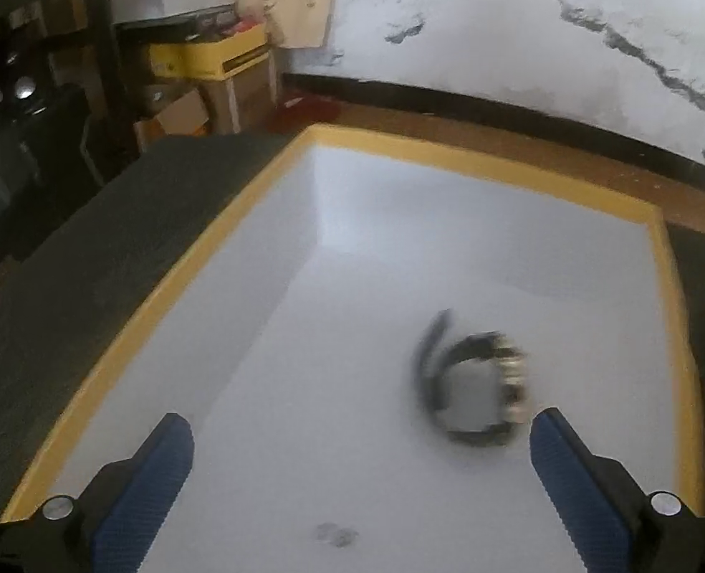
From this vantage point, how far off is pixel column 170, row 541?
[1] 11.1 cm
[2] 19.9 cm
[2]

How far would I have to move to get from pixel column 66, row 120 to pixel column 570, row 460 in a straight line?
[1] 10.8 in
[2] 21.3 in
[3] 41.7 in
[3]

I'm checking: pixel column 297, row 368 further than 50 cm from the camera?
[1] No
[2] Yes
[1]

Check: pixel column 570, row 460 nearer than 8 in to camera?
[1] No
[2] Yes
[2]

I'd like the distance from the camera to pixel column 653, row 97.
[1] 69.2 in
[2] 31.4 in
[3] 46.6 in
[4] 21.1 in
[3]

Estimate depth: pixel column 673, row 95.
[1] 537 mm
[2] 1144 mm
[2]

